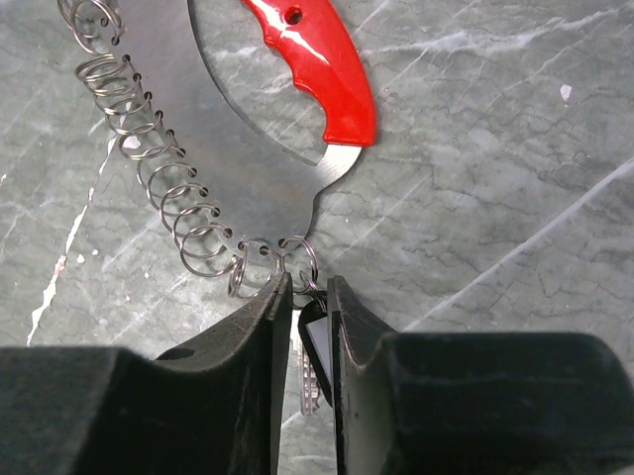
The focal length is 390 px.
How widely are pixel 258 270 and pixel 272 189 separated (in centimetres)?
3.4

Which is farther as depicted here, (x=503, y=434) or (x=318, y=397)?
(x=318, y=397)

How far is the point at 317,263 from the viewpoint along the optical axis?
0.158 metres

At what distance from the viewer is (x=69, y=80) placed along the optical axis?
0.590ft

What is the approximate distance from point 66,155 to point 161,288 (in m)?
0.079

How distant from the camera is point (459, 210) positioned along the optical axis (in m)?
0.147

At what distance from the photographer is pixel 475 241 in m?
0.146

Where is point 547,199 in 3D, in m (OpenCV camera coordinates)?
(0.081, -0.013, 0.141)

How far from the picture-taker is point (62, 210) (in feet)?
0.597

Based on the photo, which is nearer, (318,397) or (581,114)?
(581,114)

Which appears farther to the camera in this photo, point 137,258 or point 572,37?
point 137,258

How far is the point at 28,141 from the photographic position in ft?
0.608

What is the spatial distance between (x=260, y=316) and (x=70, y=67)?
163mm

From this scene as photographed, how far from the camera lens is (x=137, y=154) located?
17.3 centimetres

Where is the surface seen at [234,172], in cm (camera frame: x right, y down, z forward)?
(-3.7, -2.6, 16.2)

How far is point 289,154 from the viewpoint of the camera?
0.518ft

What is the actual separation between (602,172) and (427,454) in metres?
0.143
